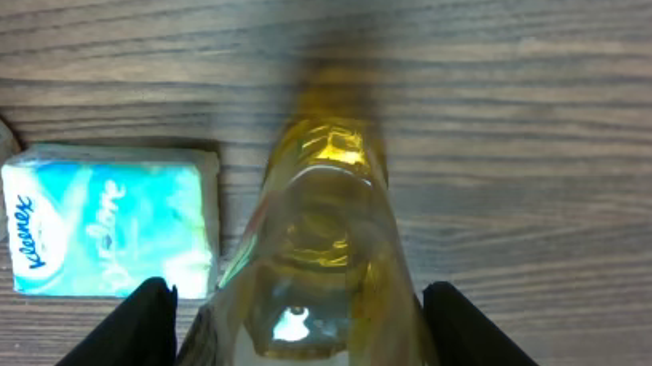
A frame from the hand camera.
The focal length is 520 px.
How far must the jaws travel forward to reach the level of the teal packet (mm)? No need to be exact. Number only. 78
Based on this wrist cam shot, is the teal packet left of where the TCP is now? Yes or no? yes
How far must the fingertips go to be at the yellow bottle (mm)? No need to be exact. Number only. 9
